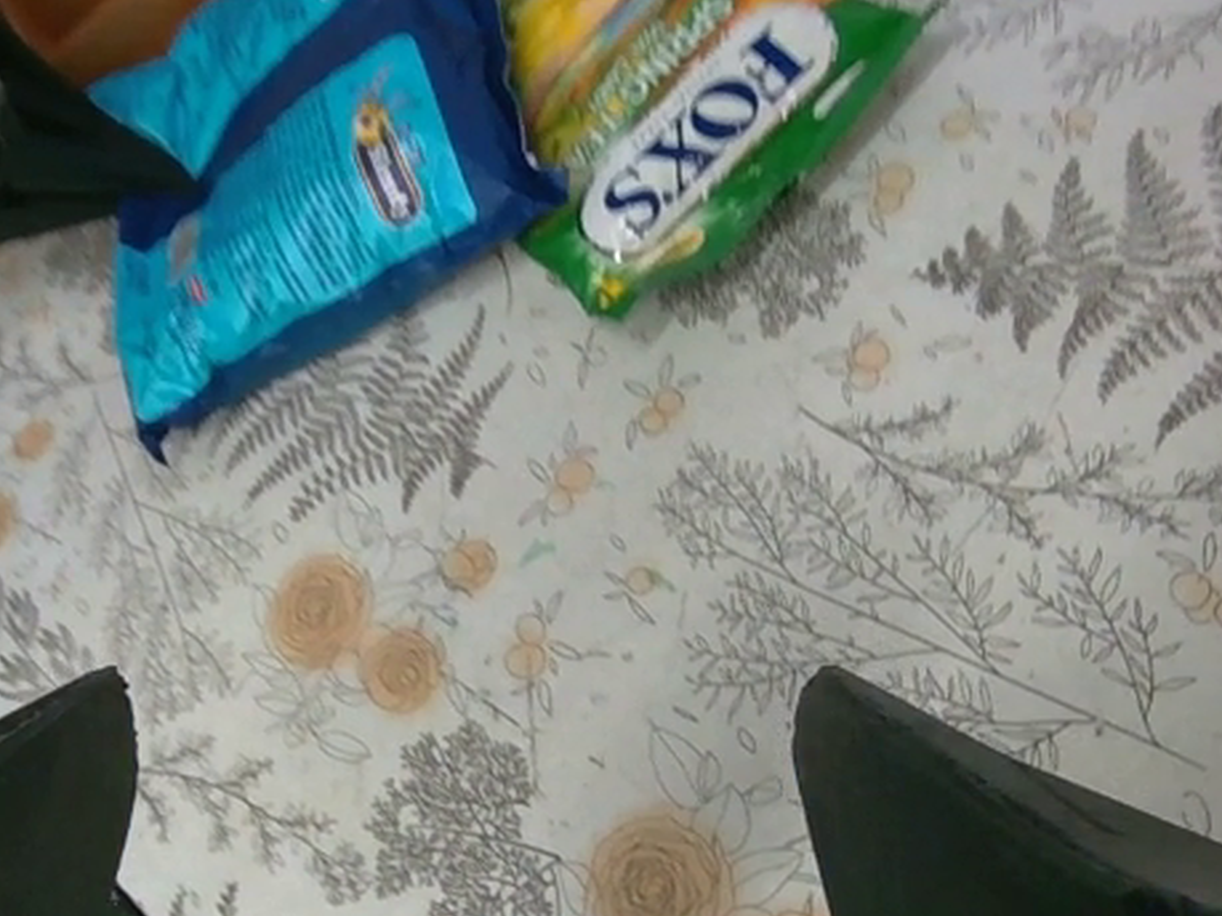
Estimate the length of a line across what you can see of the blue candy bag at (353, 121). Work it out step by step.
Real size ≈ 17.1 cm
Edges: (115, 269), (502, 29)
Apparent size = sqrt((502 - 115)^2 + (269 - 29)^2) = 455 px
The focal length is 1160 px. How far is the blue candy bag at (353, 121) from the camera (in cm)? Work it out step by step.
Depth = focal length * real size / apparent size = 1160 * 17.1 / 455 = 43.6 cm
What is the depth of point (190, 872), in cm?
37.5
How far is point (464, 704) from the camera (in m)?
0.353
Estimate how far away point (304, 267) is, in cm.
39.0
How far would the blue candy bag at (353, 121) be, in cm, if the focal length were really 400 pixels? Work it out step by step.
Depth = focal length * real size / apparent size = 400 * 17.1 / 455 = 15.0 cm
